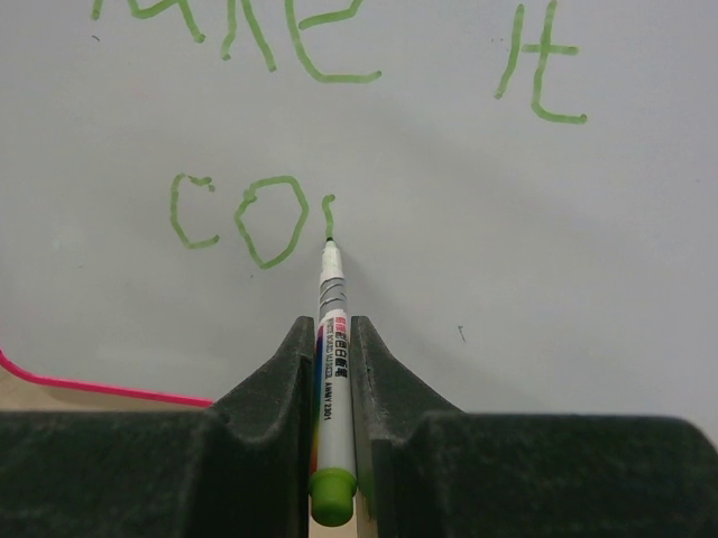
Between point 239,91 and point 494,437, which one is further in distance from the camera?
point 239,91

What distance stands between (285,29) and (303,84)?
0.066 ft

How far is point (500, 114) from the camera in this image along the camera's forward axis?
0.195 meters

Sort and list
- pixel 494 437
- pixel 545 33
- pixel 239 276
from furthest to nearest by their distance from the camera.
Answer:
pixel 239 276 → pixel 545 33 → pixel 494 437

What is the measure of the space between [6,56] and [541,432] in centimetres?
23.0

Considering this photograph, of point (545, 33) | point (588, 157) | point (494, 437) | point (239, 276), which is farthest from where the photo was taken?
point (239, 276)

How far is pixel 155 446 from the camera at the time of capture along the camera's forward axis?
32mm

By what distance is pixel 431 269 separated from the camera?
22.5 cm

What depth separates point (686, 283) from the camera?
0.751ft

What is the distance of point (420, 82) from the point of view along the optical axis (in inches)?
7.44

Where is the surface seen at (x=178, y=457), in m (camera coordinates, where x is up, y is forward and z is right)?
(-0.013, 0.032, -0.012)

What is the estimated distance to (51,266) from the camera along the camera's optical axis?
0.221 m

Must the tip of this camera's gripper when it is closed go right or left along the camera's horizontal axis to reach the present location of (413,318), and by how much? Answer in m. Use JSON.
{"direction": "right", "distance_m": 0.034}

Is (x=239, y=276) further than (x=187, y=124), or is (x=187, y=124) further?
(x=239, y=276)

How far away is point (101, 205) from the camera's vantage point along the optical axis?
20.9cm

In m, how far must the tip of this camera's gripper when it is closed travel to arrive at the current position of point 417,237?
0.083

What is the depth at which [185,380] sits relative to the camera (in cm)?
25.1

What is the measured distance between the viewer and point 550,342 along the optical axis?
0.244 m

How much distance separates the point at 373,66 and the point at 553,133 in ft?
0.252

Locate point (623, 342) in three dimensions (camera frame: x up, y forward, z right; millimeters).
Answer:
(-36, 244, 130)

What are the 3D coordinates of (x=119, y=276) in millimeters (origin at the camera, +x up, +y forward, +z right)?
(-3, 224, -113)

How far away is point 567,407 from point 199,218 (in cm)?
21.1

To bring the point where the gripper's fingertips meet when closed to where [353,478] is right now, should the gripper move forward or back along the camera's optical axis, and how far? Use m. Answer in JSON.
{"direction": "back", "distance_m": 0.060}

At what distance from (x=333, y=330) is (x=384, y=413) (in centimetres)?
6.6

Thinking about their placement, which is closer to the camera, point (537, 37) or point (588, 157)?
point (537, 37)

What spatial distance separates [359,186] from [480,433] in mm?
179

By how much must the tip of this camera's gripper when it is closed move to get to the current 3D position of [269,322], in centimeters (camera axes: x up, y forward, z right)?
(-0.8, 8.7, -3.6)
